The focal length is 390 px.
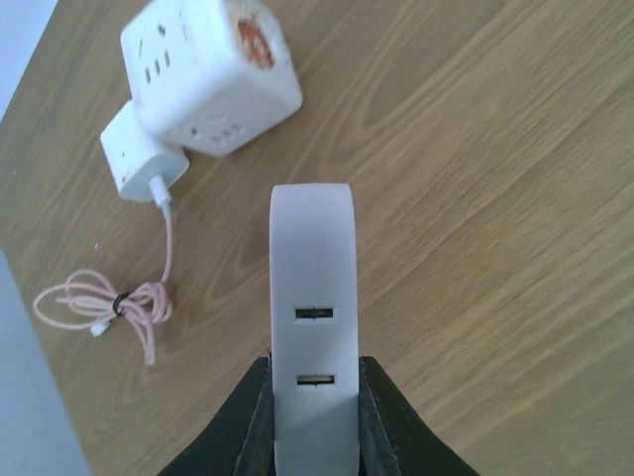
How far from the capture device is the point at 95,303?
234mm

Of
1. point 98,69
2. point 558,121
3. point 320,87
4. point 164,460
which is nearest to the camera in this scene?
point 558,121

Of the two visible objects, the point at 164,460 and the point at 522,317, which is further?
the point at 164,460

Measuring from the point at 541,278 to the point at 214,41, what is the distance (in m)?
0.151

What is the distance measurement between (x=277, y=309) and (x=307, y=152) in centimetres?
13.2

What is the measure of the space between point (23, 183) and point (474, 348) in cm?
37.2

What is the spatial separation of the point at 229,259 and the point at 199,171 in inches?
2.23

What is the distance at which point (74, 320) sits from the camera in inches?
11.13

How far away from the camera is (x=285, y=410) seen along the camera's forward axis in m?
0.074

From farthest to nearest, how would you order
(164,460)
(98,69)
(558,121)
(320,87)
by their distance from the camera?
(98,69)
(164,460)
(320,87)
(558,121)

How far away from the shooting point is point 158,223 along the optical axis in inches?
9.57

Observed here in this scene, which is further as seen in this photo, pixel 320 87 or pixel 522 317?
pixel 320 87

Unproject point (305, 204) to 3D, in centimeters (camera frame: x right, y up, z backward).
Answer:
(-0.2, 0.7, -7.7)

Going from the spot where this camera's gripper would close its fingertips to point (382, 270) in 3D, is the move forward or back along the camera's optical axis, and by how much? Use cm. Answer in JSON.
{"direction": "forward", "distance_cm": 7.5}

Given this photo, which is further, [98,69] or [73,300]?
[98,69]

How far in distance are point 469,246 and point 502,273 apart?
1.6cm

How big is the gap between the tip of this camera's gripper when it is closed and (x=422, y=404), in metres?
0.084

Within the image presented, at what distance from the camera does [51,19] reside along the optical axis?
320mm

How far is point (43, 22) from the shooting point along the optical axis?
326 millimetres

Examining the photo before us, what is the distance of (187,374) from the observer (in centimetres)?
22.5

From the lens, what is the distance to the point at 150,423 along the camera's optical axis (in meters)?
0.239

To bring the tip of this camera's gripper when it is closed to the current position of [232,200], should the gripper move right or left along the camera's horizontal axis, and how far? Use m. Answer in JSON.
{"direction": "left", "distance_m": 0.046}

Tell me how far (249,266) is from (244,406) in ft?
0.466

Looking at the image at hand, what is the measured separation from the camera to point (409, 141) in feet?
0.547

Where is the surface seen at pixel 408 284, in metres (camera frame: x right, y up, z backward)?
(0.039, -0.018, -0.164)

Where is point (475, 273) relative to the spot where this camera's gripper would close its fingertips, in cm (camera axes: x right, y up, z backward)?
(6.2, 2.2, -5.6)

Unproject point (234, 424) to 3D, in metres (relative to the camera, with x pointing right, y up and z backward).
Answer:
(-0.013, -0.029, -0.061)
